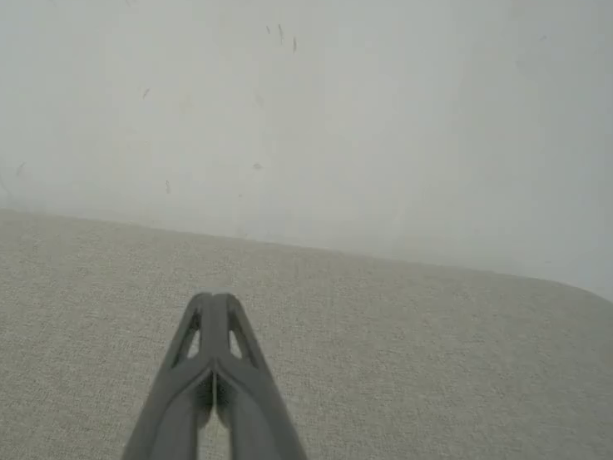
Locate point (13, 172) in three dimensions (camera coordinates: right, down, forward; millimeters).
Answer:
(-430, -88, 537)

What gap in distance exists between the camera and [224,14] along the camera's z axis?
18.12 inches

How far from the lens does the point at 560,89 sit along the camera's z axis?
0.53 metres

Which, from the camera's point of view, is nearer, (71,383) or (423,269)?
(71,383)

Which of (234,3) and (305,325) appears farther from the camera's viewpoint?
(234,3)

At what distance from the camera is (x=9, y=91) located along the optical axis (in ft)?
1.57

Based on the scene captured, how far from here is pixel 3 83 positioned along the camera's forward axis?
47.4cm

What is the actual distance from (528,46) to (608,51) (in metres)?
0.09

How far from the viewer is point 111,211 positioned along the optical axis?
22.76 inches

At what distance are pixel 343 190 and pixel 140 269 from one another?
314 millimetres

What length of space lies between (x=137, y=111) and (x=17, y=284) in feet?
0.95

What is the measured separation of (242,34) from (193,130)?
0.423 feet

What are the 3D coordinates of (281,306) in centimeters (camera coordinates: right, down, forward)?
(-2.1, 6.7, 35.5)

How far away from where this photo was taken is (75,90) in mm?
486

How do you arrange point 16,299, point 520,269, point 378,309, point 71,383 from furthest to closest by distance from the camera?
1. point 520,269
2. point 378,309
3. point 16,299
4. point 71,383

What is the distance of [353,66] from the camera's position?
0.50 m

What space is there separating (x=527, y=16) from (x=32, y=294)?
56.1 cm

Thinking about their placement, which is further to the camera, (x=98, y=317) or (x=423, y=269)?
(x=423, y=269)

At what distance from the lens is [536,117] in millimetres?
547

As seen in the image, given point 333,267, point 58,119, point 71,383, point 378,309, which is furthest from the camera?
point 58,119

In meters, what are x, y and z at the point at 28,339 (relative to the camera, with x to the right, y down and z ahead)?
(-0.195, 0.078, 0.253)

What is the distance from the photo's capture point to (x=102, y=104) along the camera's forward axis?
0.50 metres

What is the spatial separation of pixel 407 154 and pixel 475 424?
35.0 cm
